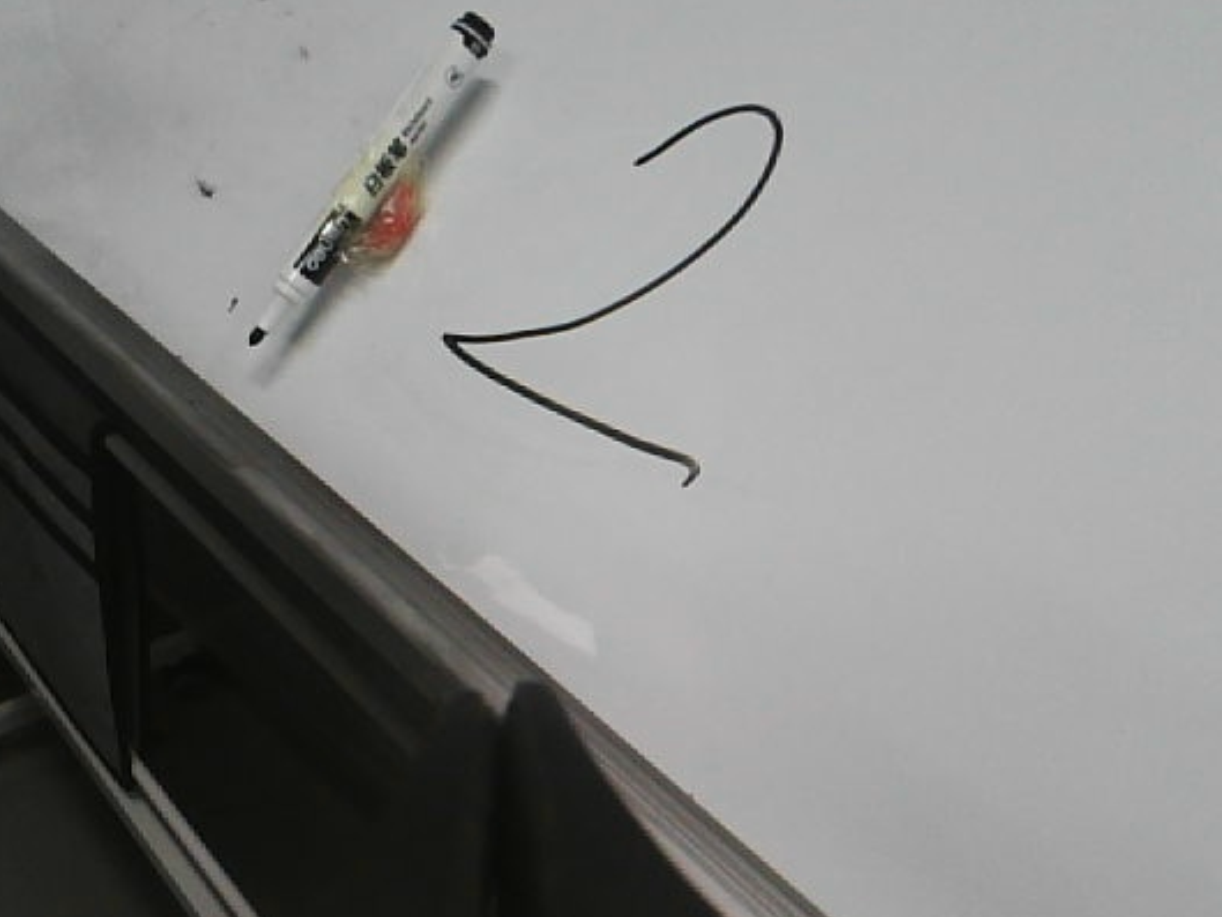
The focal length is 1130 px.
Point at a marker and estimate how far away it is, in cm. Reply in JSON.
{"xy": [421, 109], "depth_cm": 39.6}
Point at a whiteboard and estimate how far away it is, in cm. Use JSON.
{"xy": [925, 638], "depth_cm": 27.3}
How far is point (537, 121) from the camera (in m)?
0.392
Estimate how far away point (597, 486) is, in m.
0.331
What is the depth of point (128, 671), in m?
0.719
